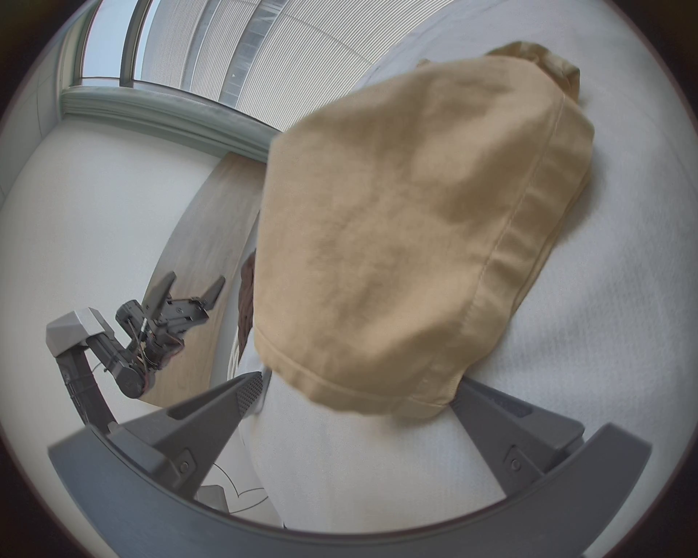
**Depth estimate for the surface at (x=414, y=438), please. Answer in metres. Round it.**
0.08 meters

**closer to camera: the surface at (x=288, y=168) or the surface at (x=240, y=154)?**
the surface at (x=288, y=168)

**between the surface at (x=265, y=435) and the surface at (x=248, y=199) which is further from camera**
the surface at (x=248, y=199)

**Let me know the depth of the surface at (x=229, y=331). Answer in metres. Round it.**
0.79 meters

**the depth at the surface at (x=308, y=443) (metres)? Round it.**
0.15 meters

